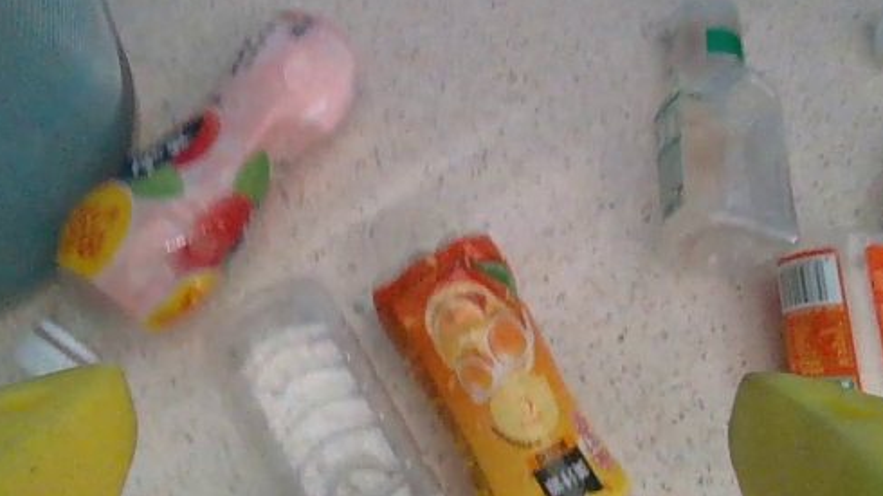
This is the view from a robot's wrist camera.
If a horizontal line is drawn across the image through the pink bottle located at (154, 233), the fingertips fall below it.
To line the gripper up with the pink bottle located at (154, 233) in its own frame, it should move 11.5 cm to the left and 9.1 cm down.
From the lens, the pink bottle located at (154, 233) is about 29.2 cm away.
